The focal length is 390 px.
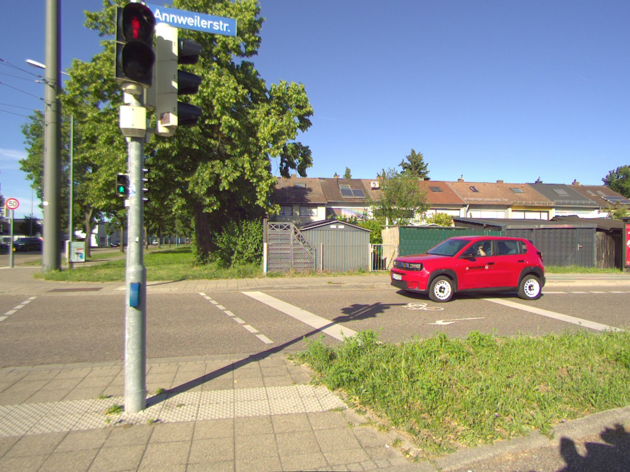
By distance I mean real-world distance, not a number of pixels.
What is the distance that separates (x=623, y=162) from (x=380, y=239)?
8655cm

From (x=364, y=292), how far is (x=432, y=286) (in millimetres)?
1627

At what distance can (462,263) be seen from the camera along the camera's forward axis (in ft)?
30.0

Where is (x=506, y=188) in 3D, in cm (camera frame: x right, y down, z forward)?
(2155, -516, 4333)

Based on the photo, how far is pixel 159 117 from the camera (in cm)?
313

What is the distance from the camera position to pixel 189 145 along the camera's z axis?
14.6m

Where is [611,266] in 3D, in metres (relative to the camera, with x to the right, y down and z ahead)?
(12.97, 1.26, 16.79)

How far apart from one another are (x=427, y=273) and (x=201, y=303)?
16.7ft

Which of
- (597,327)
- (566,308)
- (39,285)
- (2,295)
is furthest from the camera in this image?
(39,285)

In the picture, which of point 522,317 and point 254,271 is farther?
point 254,271

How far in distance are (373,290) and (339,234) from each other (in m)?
4.73

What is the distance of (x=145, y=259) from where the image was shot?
124 inches

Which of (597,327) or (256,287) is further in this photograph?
(256,287)

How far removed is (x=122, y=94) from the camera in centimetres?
295

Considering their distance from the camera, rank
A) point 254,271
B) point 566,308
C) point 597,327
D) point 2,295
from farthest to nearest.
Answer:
1. point 254,271
2. point 2,295
3. point 566,308
4. point 597,327

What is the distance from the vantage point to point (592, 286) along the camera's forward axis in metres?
11.4

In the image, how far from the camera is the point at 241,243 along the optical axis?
14.4 metres

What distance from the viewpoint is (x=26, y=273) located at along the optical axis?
507 inches

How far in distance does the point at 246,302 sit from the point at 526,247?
7.14 m

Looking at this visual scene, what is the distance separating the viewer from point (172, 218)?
66620 millimetres

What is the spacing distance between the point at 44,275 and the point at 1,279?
121 cm

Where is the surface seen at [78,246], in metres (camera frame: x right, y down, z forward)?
(-10.30, 0.44, 17.01)

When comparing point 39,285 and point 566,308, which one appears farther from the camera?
point 39,285
